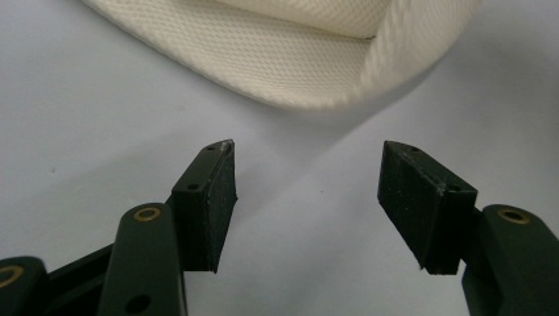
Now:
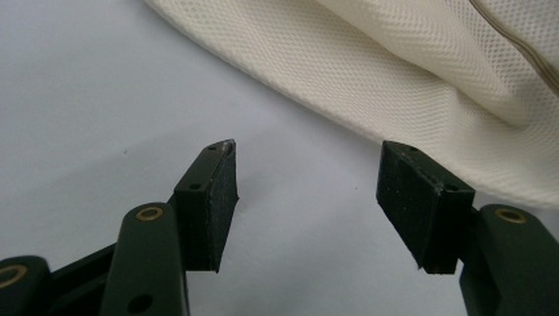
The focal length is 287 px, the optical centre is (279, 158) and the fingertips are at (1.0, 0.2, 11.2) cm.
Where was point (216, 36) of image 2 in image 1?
[159, 31]
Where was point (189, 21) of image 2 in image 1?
[127, 16]
